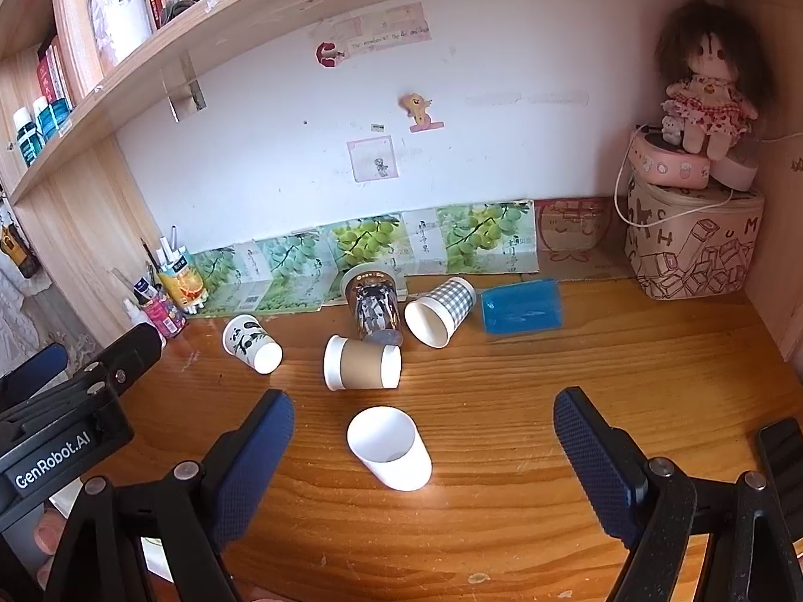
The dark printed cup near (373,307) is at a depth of 49.6 cm.
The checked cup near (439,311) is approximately 6.2 cm in width.
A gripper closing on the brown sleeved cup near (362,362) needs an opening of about 6.0 cm.
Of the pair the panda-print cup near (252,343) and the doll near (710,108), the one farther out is the panda-print cup.
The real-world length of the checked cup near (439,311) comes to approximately 10.6 cm.
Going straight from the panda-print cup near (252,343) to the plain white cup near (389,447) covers 30.0 cm.
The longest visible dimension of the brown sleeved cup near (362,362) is 9.7 cm.
